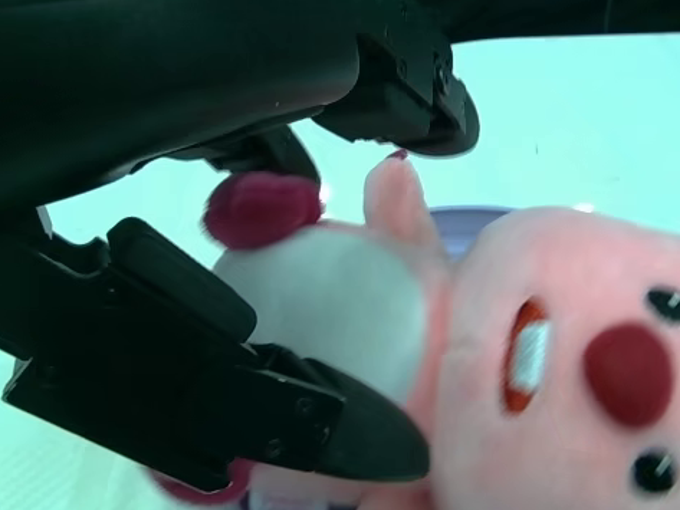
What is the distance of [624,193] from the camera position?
32.2 cm

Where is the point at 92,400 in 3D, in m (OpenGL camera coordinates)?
(-0.036, -0.021, -0.085)

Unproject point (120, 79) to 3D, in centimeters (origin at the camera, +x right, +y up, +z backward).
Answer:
(-2.4, 1.9, -6.2)

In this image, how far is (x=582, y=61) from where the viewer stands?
432mm

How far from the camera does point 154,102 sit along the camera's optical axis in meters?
0.066

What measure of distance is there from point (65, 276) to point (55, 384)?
1.5 centimetres

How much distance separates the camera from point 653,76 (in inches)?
16.24

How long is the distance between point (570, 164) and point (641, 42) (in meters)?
0.195

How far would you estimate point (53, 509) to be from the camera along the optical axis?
21.3 cm

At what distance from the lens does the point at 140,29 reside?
61mm

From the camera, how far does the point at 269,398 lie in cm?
9.7

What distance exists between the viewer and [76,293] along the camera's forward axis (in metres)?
0.081

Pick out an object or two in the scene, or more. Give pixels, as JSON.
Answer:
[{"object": "doll", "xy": [591, 385]}]

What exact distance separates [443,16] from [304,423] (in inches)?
26.98

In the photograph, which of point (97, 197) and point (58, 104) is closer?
point (58, 104)

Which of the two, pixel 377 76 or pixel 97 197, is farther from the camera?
pixel 97 197

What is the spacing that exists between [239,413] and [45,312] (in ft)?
0.111

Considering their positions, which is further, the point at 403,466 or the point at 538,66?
the point at 538,66
